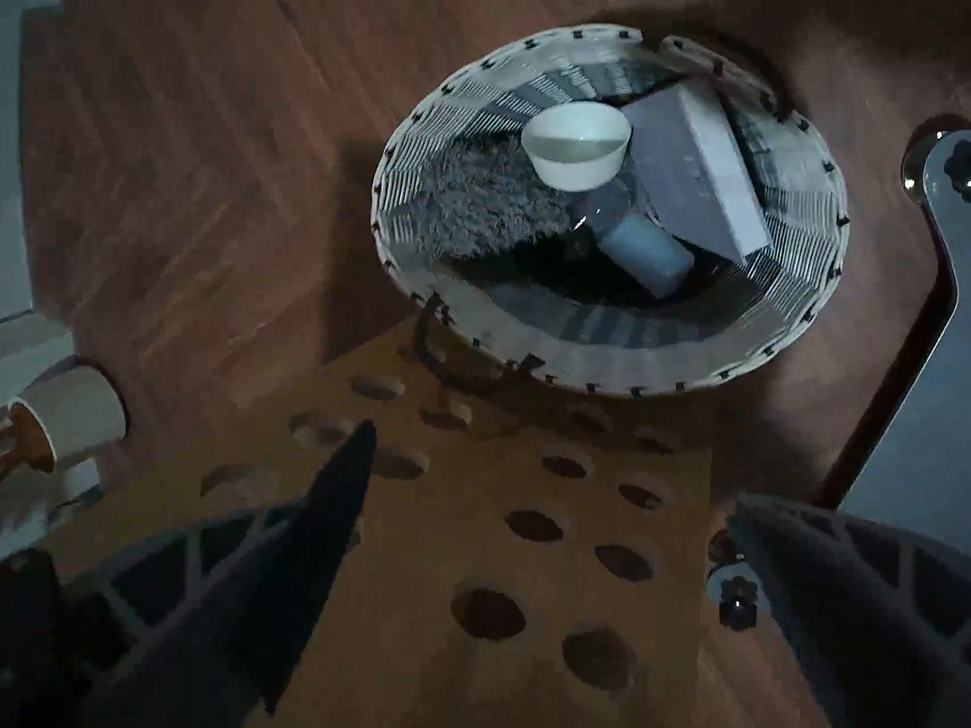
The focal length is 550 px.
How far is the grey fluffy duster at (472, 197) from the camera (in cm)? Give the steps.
Actual size ≈ 14.2 cm
Edge pixels: (410, 217), (538, 177)
Size in pixels = √((538 - 410)² + (217 - 177)²) = 134 px
Distance = focal length × actual size / size in pixels = 550 × 14.2 / 134 = 58.3 cm
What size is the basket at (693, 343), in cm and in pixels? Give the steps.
Actual size ≈ 37.8 cm
Edge pixels: (429, 93), (803, 332)
Size in pixels = √((803 - 429)² + (332 - 93)²) = 444 px
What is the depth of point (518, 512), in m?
0.49
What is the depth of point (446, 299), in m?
0.55
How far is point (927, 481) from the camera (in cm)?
68.5
